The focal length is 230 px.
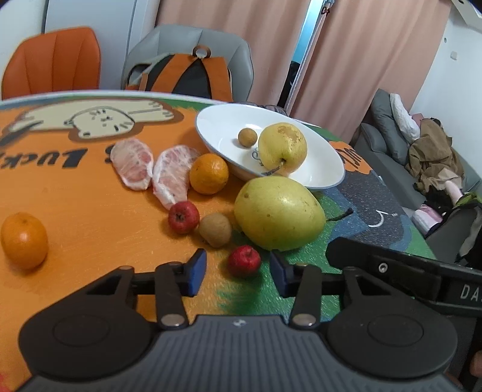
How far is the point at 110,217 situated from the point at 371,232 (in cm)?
30.0

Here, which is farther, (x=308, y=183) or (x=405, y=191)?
(x=405, y=191)

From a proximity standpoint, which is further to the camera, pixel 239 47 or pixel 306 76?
pixel 306 76

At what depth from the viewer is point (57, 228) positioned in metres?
0.14

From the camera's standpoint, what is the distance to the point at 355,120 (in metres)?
1.76

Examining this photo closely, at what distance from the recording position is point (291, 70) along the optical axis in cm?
144.5

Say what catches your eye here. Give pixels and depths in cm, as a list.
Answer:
- small brown fruit (248, 137): 29.5 cm
- small red fruit (244, 261): 15.8 cm

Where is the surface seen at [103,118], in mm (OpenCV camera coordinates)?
(-211, -129, 287)

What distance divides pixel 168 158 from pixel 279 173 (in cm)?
11.9

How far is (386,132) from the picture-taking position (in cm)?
161.3

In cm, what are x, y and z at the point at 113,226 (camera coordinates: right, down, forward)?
(-10.5, 2.1, 16.6)

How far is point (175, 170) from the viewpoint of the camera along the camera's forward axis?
0.21 m

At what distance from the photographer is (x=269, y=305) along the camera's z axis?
0.508 feet

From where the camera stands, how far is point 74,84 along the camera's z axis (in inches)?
25.58

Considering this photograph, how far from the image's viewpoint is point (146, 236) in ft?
0.56

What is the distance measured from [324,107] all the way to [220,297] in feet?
5.95

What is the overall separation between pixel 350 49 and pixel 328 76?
31.0cm

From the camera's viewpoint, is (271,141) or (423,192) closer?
(271,141)
